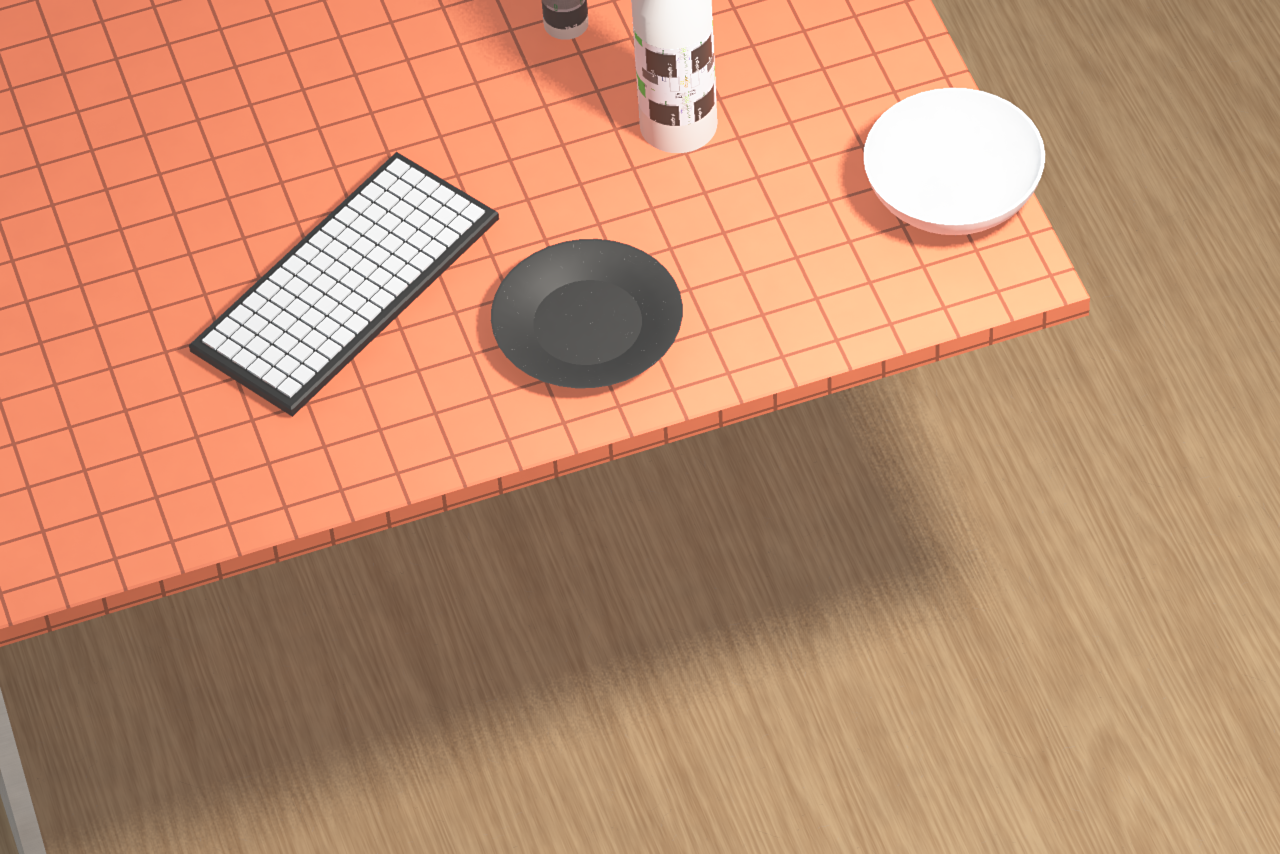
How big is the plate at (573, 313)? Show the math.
Actual size ~ 18.0 cm
Edges: (491, 313), (682, 313)
Size in the image = 682 - 491 = 191 px
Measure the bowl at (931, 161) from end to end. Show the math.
Actual size ~ 17.1 cm
Edges: (864, 161), (1043, 161)
Size in the image = 1043 - 864 = 179 px
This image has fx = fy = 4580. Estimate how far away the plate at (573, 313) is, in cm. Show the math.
Depth = focal length * actual size / size in the image = 4580 * 18.0 / 191 = 431.6 cm
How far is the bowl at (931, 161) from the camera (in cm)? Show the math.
Depth = focal length * actual size / size in the image = 4580 * 17.1 / 179 = 437.5 cm
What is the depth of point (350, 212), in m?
4.41
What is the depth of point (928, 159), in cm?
443.3
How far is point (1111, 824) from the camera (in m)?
4.82
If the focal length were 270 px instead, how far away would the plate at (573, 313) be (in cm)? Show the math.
Depth = focal length * actual size / size in the image = 270 * 18.0 / 191 = 25.4 cm
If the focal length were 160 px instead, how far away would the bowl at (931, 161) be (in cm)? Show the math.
Depth = focal length * actual size / size in the image = 160 * 17.1 / 179 = 15.3 cm
